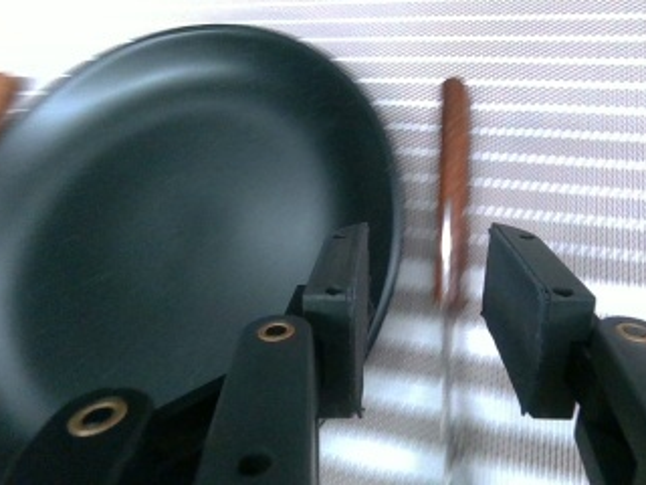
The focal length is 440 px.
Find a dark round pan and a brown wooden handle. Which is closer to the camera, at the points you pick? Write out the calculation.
Dark round pan: pixel (166, 186), depth ≈ 20.3 cm
Brown wooden handle: pixel (453, 231), depth ≈ 17.3 cm
Comparison: 17.3 < 20.3
Answer: brown wooden handle
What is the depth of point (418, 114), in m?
0.20
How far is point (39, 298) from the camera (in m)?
0.19
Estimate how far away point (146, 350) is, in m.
0.18
